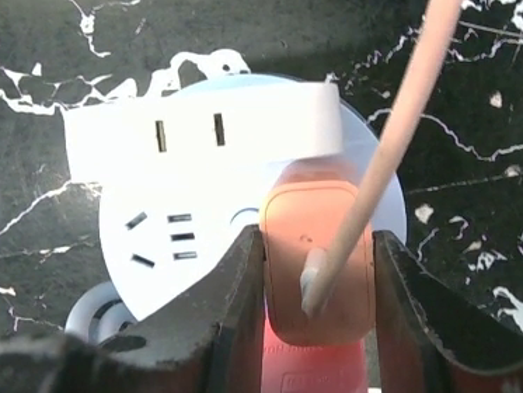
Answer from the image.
Vertical direction of the round white socket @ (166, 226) from the white power strip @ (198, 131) in the frame: down
Since the white power strip won't move, the orange plug must go to the left in the image to meet it.
Horizontally in the image, the round white socket is, relative to the orange plug, to the left.
The depth of the round white socket relative to the white power strip, from the camera's perspective: farther.
